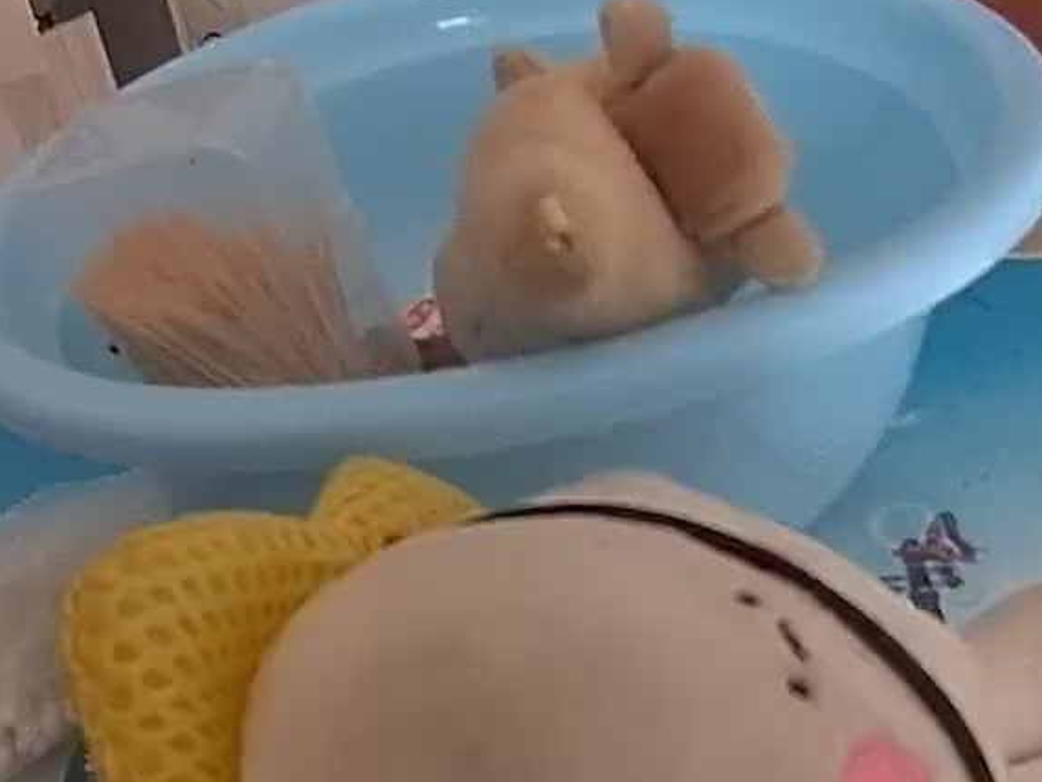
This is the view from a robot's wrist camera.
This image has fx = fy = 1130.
Question: Between the tan plush toy animal at (586,228) and the round light-blue plastic basin at (921,112), how far is it? [millimeters] Just the number.
Answer: 159

Question: Would you mind estimating how wide the tan plush toy animal at (586,228) is? [millimeters] Just the number.
Answer: 44

Question: How far into the scene is the round light-blue plastic basin at (921,112), counting from the camera? [millimeters] Just the number.
Answer: 256

Question: What's the distance from my viewpoint to the tan plush toy animal at (586,228)? [millimeters] Just the number.
Answer: 134

